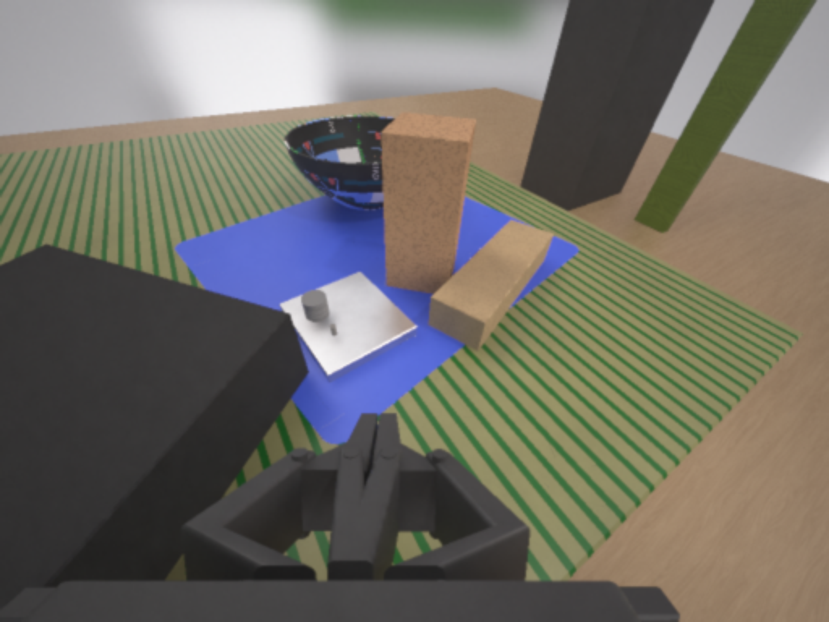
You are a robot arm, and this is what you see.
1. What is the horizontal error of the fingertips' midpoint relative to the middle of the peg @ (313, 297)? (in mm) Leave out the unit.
124
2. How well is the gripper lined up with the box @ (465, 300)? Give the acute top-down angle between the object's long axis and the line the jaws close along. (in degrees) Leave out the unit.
55
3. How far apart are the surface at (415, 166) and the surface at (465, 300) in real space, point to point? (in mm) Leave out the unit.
92
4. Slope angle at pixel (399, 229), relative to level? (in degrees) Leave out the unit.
90
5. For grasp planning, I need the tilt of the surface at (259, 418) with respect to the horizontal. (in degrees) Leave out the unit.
90
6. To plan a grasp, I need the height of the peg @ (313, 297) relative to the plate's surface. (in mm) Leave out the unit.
15
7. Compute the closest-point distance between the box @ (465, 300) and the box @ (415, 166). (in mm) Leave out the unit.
5
